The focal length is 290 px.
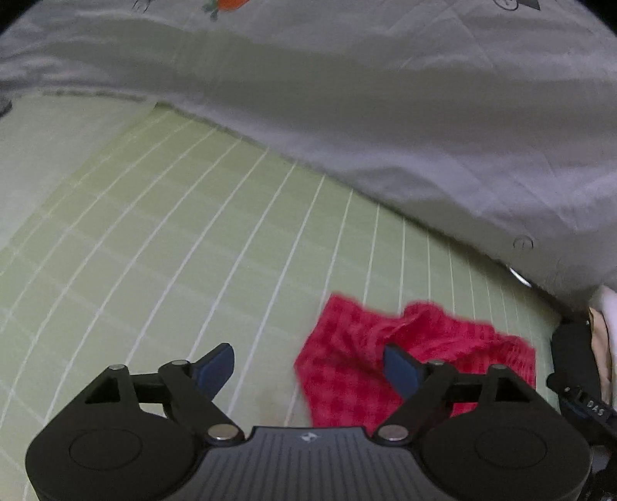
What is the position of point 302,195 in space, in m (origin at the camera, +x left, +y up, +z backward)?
(0.008, 0.093, -0.299)

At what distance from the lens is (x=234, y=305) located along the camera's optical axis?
21.2 centimetres

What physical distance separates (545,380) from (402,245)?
1.048 ft

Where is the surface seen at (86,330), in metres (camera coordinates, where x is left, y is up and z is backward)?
(0.156, -0.033, -0.156)

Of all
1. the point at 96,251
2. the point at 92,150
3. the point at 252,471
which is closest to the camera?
the point at 252,471

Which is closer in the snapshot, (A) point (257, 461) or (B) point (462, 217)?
(A) point (257, 461)

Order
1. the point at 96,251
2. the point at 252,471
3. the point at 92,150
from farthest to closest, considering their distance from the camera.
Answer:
1. the point at 92,150
2. the point at 96,251
3. the point at 252,471

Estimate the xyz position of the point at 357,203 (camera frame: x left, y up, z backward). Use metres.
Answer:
(-0.057, 0.093, -0.328)

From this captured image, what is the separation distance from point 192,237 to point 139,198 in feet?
0.230

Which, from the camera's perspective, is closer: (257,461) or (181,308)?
(257,461)

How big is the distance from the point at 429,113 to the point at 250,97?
0.661 feet

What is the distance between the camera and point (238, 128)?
0.314 meters

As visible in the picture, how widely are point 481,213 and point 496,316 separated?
0.144 metres

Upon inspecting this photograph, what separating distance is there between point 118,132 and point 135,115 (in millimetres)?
45

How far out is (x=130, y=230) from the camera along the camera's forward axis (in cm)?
20.7

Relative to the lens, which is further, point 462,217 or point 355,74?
point 462,217

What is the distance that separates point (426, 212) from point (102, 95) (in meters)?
0.491

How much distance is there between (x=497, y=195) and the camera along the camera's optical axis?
26.9 centimetres

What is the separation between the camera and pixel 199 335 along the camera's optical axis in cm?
19.0

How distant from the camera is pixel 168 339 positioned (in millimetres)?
179

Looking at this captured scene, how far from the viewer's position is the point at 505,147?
0.775ft

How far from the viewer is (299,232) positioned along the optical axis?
10.70 inches

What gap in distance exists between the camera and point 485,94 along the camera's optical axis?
20.2cm
